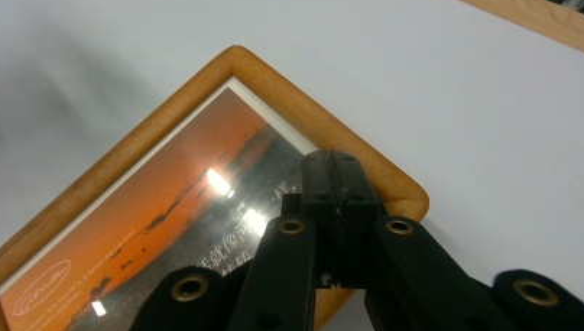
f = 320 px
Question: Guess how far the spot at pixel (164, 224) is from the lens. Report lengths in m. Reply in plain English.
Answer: Seen from the camera, the spot at pixel (164, 224) lies at a depth of 0.133 metres.

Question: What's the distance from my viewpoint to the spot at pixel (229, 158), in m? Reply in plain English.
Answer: The estimated depth of the spot at pixel (229, 158) from the camera is 0.138 metres.

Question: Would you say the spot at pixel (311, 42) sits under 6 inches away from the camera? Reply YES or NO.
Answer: NO

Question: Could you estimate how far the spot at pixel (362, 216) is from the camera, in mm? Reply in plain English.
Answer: Measured from the camera, the spot at pixel (362, 216) is 77 millimetres away.

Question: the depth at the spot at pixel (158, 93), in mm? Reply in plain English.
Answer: The spot at pixel (158, 93) is at a depth of 227 millimetres.

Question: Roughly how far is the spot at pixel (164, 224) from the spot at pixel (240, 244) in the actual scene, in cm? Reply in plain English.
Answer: The spot at pixel (164, 224) and the spot at pixel (240, 244) sit about 3.6 centimetres from each other.

